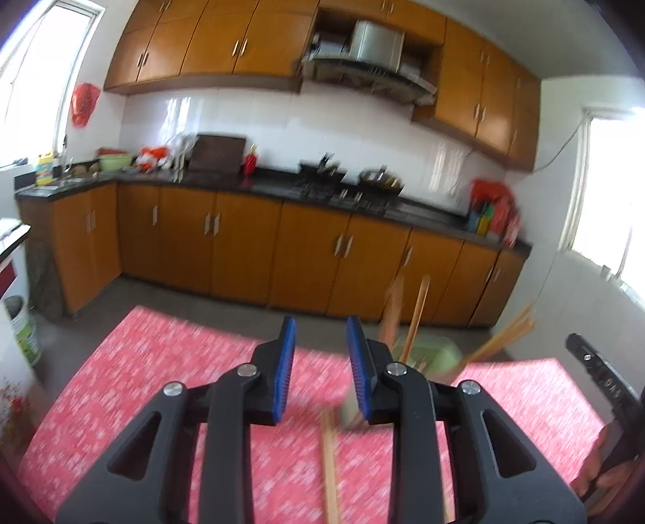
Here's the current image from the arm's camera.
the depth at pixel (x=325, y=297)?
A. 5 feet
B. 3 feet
A
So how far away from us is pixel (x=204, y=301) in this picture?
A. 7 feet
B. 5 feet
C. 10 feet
B
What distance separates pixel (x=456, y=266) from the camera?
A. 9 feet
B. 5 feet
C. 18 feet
B
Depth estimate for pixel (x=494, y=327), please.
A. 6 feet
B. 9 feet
A
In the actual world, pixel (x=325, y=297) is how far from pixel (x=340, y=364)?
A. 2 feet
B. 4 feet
B
